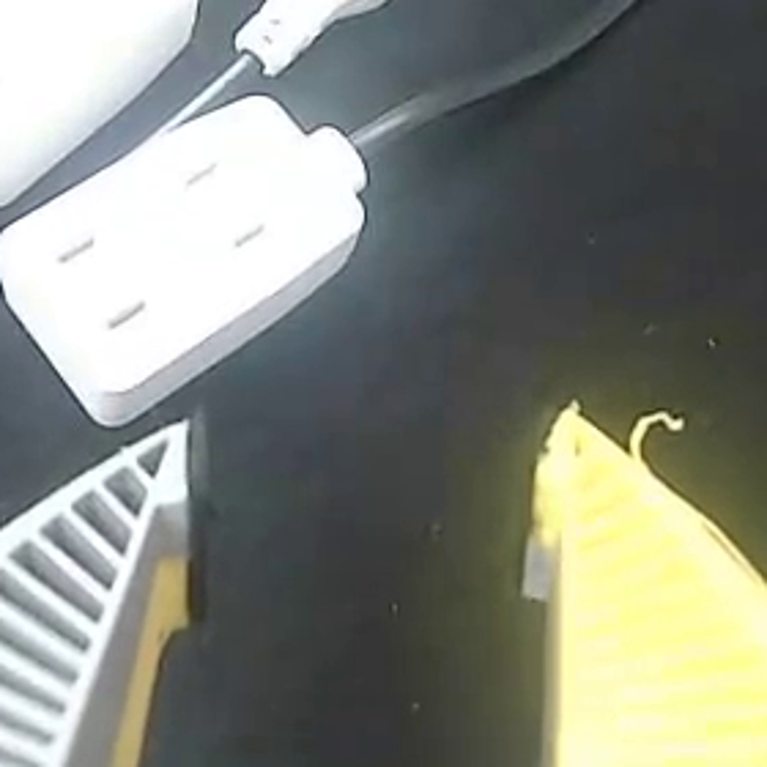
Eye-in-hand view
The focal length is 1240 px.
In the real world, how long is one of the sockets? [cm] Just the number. 5.7
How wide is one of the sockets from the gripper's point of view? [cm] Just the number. 3.1
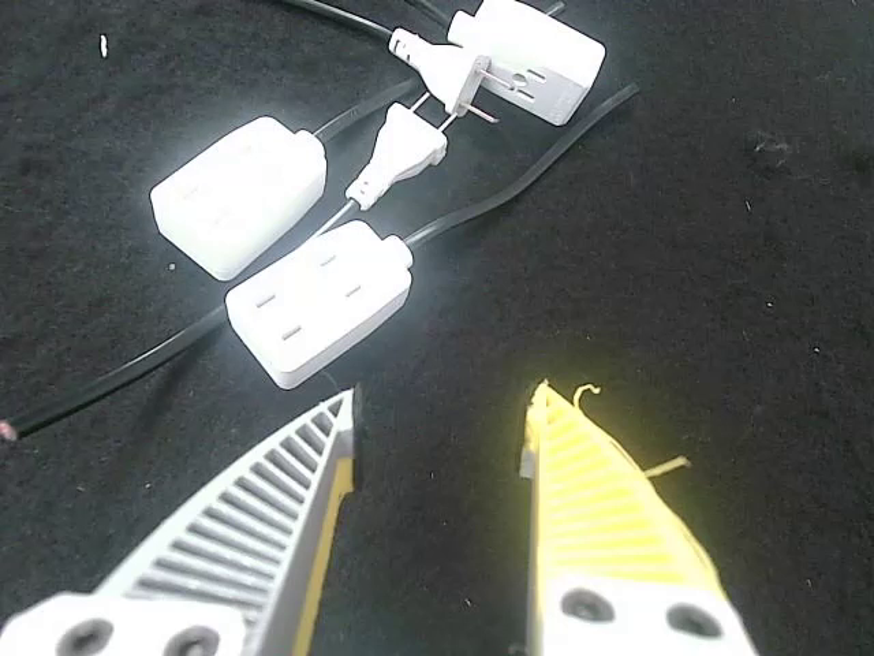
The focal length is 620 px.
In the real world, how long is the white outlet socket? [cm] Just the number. 5.7
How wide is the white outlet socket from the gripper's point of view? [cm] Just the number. 3.2
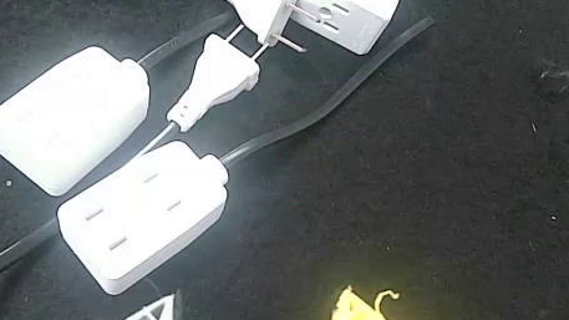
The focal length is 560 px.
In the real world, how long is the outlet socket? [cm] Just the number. 5.7
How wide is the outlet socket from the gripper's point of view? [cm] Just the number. 3.2
